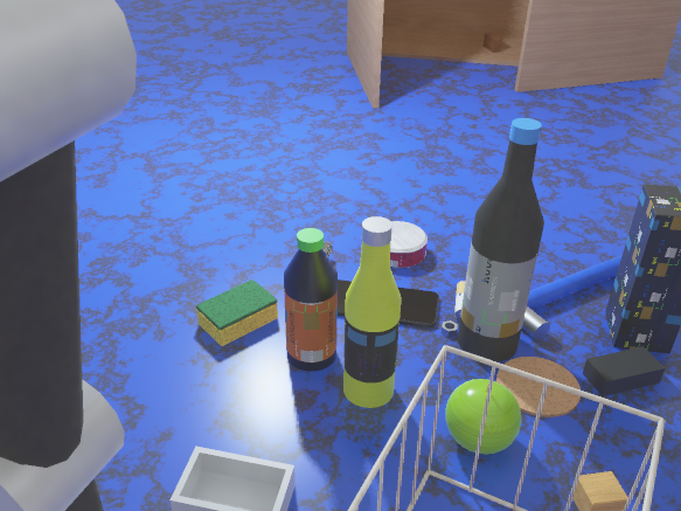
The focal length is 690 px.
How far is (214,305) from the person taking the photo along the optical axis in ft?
2.94

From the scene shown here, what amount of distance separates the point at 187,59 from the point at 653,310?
1.35m

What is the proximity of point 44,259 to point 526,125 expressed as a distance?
52.6 cm

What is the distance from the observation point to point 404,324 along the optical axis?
92.1 centimetres

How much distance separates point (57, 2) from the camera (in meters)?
0.29

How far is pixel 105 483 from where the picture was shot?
2.315 ft

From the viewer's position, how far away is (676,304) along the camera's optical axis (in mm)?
844

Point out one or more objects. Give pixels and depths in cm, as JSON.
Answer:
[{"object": "bottle", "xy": [372, 320], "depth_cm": 72.7}, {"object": "block", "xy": [623, 371], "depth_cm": 82.5}, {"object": "sponge", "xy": [237, 311], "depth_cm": 88.7}, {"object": "can", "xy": [407, 244], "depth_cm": 101.9}]

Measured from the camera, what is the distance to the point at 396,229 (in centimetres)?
105.3

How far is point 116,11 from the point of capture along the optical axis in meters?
0.32

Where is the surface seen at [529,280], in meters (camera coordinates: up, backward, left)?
(-0.028, -0.812, -0.219)

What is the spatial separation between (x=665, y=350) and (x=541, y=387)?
0.18 metres

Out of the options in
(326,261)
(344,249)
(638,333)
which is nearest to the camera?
(326,261)

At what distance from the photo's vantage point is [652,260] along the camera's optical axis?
2.677 ft

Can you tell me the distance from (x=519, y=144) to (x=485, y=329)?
234 millimetres

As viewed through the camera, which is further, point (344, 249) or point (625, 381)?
point (344, 249)

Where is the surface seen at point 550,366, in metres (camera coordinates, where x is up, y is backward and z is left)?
(-0.136, -0.858, -0.257)
